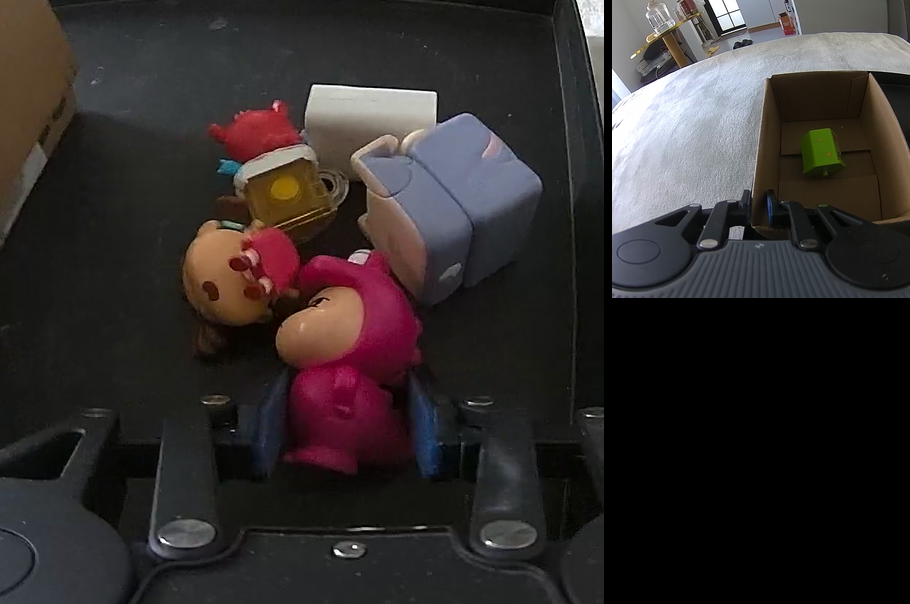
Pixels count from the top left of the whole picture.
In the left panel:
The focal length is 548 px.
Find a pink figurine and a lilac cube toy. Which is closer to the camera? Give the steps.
Pink figurine: pixel (348, 341), depth ≈ 12.0 cm
Lilac cube toy: pixel (451, 209), depth ≈ 14.2 cm
Comparison: 12.0 < 14.2
Answer: pink figurine
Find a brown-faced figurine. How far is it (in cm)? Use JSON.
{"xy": [224, 283], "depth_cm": 14.5}
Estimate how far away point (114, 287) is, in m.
0.176
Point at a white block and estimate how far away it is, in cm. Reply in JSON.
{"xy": [370, 111], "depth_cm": 17.1}
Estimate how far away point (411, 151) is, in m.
0.153
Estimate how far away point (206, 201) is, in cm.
19.5
